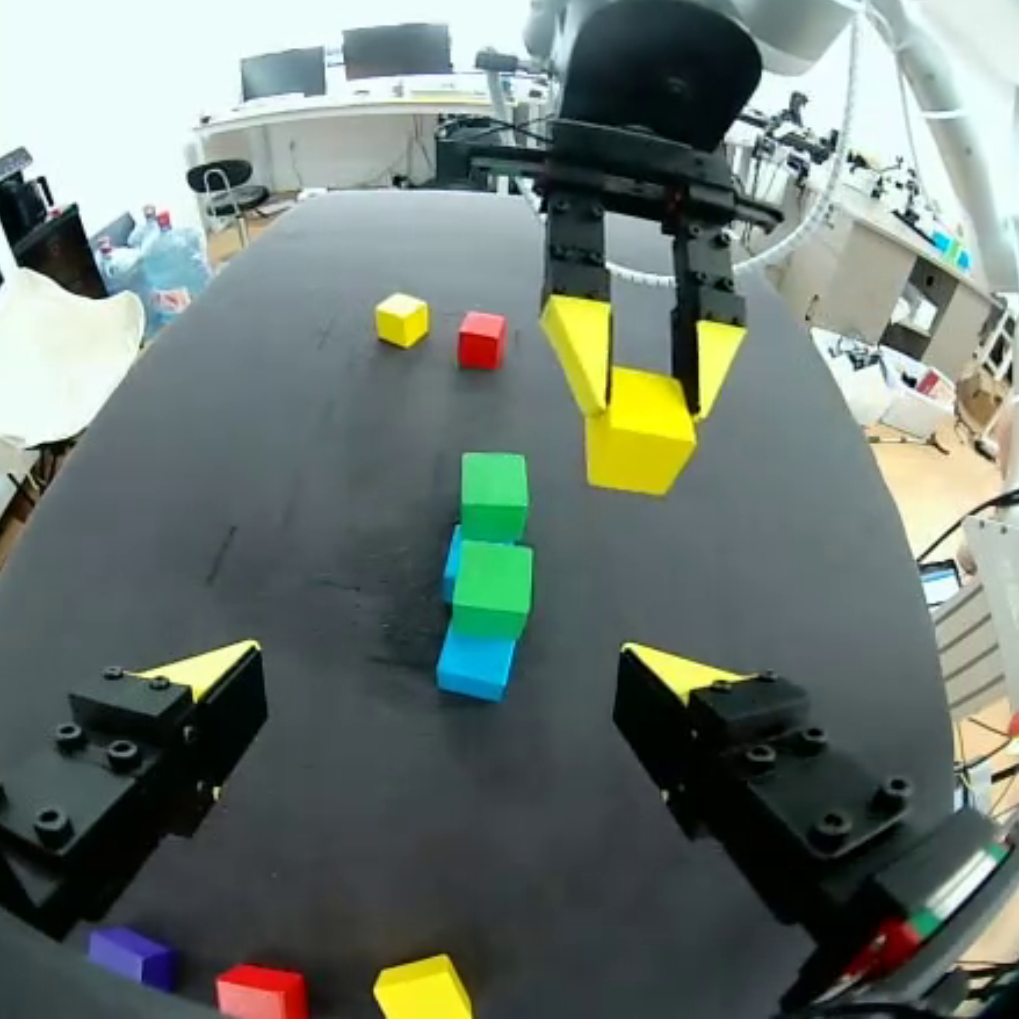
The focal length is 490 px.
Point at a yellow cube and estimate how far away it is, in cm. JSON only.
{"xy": [639, 439], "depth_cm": 14.7}
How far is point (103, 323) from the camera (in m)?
1.058
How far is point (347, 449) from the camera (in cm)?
31.8
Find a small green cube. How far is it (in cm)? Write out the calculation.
Position in the image: (495, 479)
Edge pixels: (463, 497), (528, 497)
Size in the image = 528 - 463 = 65 px
Physical size ≈ 2.9 cm
Depth = focal length · physical size / size in the image = 490 · 2.9 / 65 = 21.9 cm
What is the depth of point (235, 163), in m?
1.640
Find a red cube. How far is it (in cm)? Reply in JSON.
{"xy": [486, 333], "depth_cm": 35.0}
